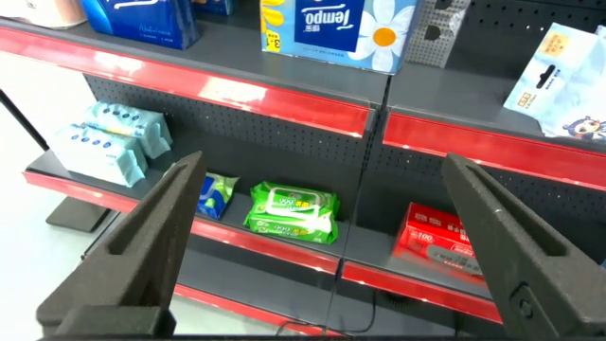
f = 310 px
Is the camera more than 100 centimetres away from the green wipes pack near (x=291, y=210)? no
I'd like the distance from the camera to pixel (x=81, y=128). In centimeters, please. 74.0 centimetres
